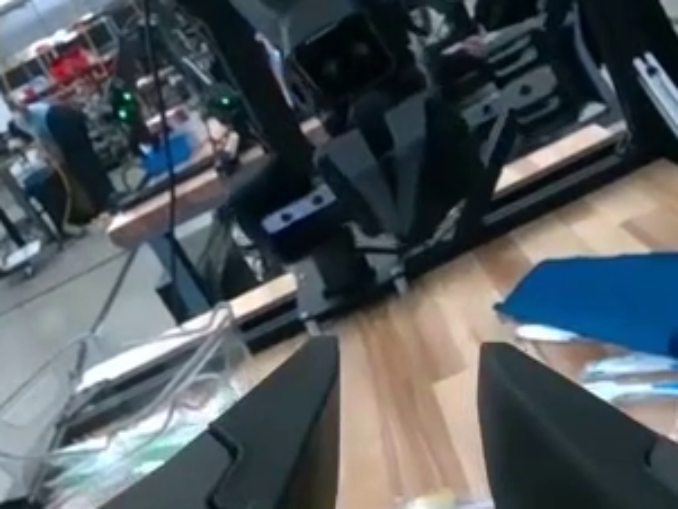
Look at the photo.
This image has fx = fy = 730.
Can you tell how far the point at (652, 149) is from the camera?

30.1 inches from the camera.

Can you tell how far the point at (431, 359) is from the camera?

25.6 inches from the camera.

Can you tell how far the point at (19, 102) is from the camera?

208.2 inches from the camera.

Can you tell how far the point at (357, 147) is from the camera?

14.7 inches from the camera.

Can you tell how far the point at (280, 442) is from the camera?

2.9 inches from the camera.

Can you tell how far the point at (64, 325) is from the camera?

168.7 inches from the camera.

